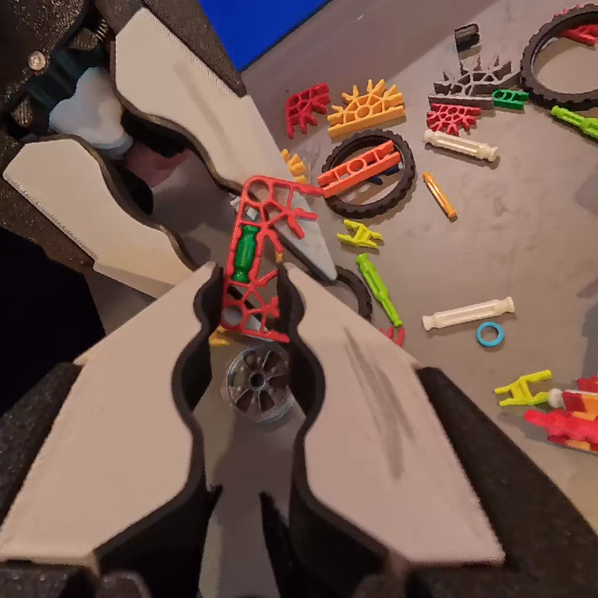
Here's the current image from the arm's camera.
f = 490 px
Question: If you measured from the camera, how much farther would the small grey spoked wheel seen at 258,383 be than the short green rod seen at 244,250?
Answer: 3.1 inches.

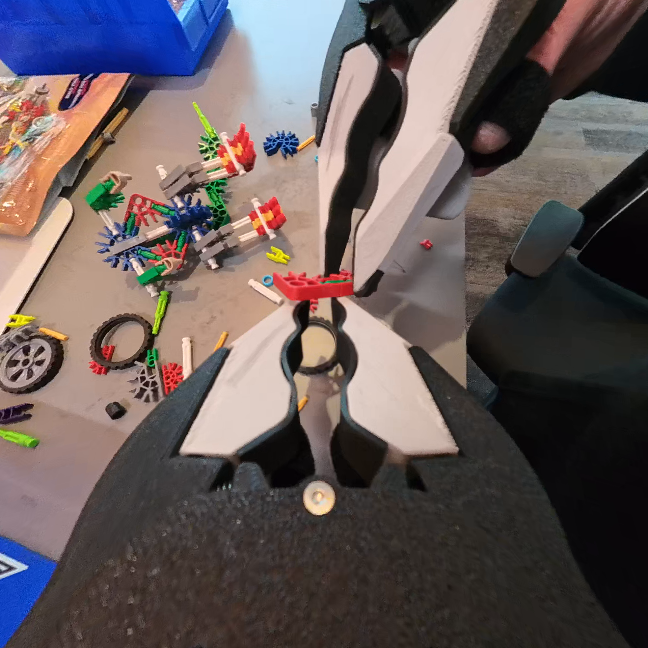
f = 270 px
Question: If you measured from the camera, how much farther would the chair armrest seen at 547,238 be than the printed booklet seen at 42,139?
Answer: 12.2 inches.

